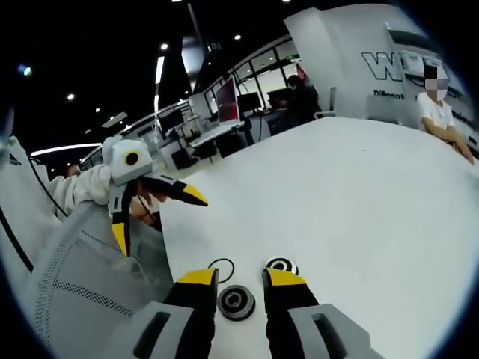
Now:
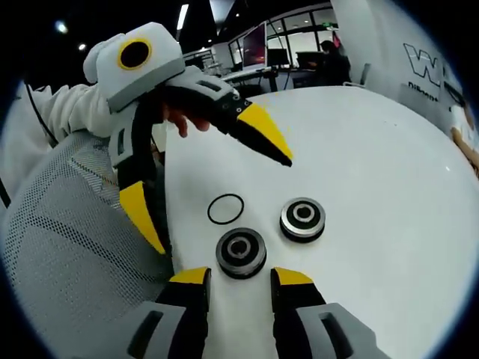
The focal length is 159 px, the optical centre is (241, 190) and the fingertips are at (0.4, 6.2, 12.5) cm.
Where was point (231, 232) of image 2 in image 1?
[226, 289]
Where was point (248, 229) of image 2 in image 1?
[238, 285]
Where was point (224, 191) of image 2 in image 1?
[217, 256]
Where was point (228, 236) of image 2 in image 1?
[225, 292]
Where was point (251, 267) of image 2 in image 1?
[244, 311]
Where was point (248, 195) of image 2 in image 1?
[237, 256]
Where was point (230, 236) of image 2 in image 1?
[226, 292]
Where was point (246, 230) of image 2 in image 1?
[237, 287]
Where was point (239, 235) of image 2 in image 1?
[233, 291]
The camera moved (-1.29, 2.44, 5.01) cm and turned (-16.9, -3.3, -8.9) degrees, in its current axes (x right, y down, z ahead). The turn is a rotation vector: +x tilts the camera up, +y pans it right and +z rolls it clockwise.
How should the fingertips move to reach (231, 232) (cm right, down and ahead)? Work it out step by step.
Same point in image 1: (226, 289)
Lens distortion: too large to triangulate
Estimated depth ~ 13.8 cm
Right of the camera ~ -0.9 cm
Down from the camera ~ 3.8 cm
Offset = (right, down, depth) - fingertips = (-0.9, 3.8, 13.8) - (0.4, 6.2, 12.5) = (-1.3, -2.4, 1.3) cm
Is that point where the fingertips would close? no
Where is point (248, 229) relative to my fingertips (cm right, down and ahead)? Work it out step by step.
Same point in image 1: (238, 285)
Lens distortion: too large to triangulate
Estimated depth ~ 13.7 cm
Right of the camera = (x - centre x) * depth / focal length = (248 - 241) * 13.7 / 159 = 0.6 cm
Down from the camera = (y - centre y) * depth / focal length = (229 - 190) * 13.7 / 159 = 3.4 cm
Offset = (right, down, depth) - fingertips = (0.6, 3.4, 13.7) - (0.4, 6.2, 12.5) = (0.2, -2.8, 1.2) cm
Is that point where the fingertips would close? no
